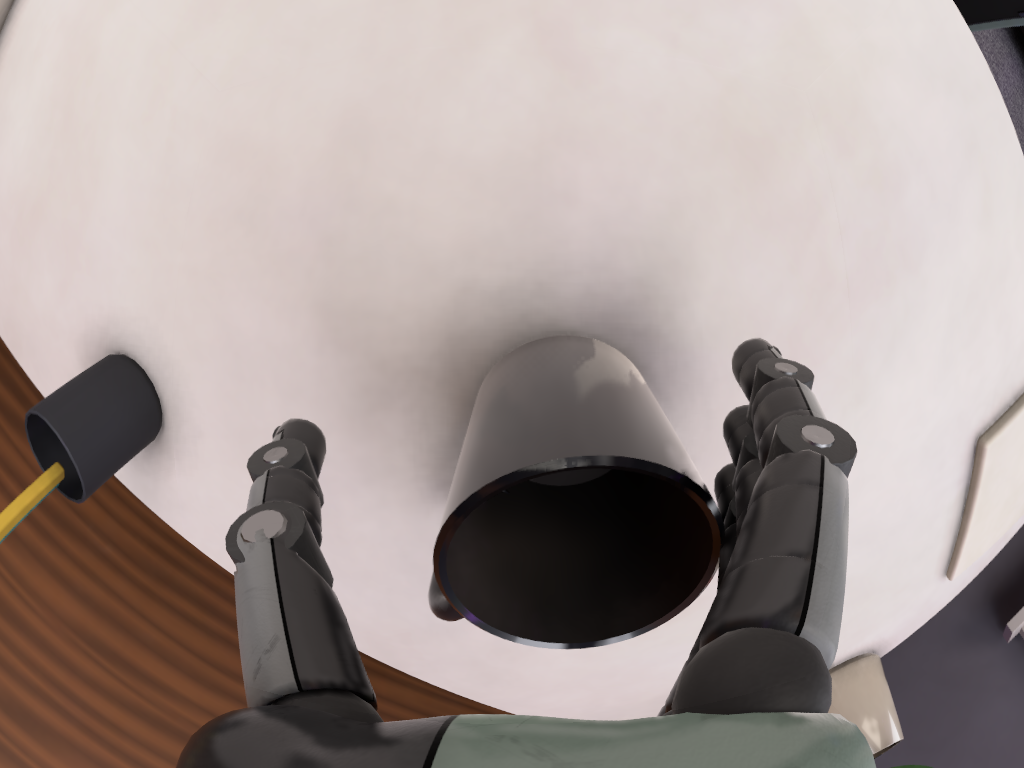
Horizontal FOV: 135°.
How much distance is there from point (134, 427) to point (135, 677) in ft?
1.06

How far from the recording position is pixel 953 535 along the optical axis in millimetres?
265

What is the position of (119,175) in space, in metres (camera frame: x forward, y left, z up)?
(0.156, 0.227, 0.120)

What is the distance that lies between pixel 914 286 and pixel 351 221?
0.31 m

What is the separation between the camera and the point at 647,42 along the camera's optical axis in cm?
13.6

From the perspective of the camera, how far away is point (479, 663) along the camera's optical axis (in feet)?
1.05

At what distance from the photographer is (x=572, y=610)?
152 mm

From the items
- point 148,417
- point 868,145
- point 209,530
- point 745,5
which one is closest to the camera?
point 745,5

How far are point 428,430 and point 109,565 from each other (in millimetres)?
460

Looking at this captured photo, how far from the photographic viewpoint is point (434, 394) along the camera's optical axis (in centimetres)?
20.9

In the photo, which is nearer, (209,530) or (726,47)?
(726,47)

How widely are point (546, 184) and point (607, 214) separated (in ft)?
0.09

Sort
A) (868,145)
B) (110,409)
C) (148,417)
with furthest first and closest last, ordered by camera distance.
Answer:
(148,417) → (110,409) → (868,145)

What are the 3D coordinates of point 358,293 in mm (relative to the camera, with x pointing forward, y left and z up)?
(188, 71, 42)

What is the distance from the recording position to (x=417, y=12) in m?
0.13

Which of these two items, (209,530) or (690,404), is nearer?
(690,404)

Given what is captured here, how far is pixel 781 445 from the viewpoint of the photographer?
6.7 centimetres

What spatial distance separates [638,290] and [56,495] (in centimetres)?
62.7

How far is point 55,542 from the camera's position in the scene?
263 millimetres

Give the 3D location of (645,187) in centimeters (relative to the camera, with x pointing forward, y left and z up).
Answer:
(16.4, -5.6, 8.3)

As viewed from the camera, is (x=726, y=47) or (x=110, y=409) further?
(x=110, y=409)

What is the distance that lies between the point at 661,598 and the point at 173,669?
499 millimetres

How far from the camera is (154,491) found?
254 millimetres
